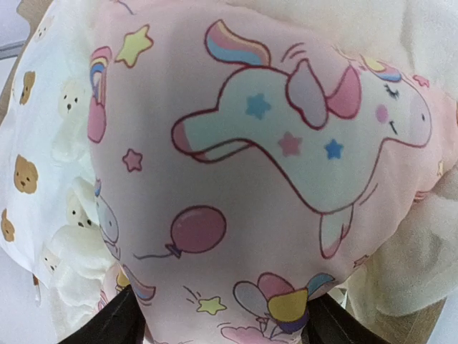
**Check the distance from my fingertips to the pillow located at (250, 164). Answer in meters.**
About 0.062 meters.

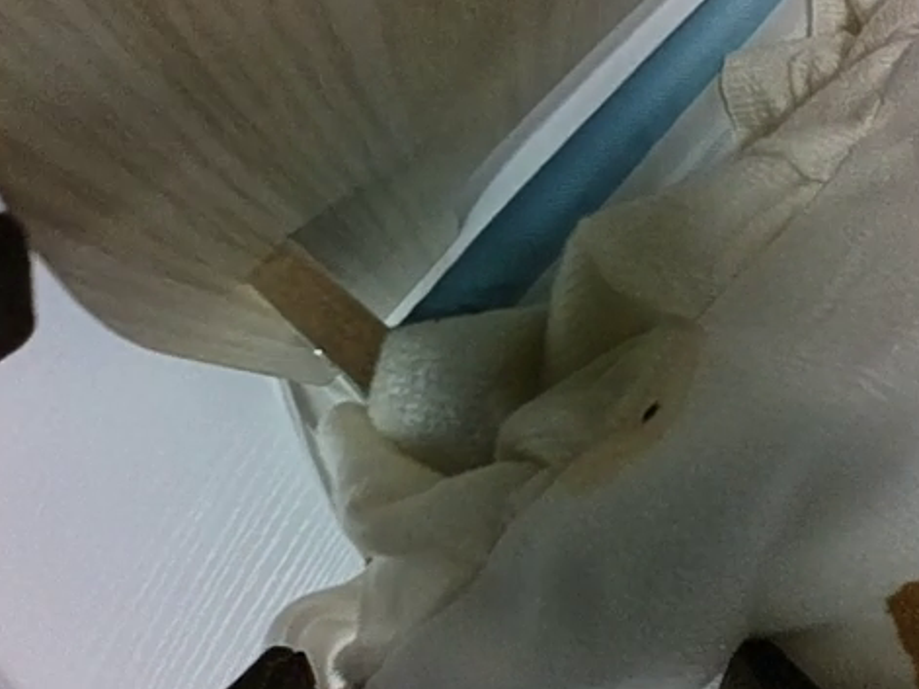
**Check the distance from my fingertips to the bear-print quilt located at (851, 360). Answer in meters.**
About 0.067 meters.

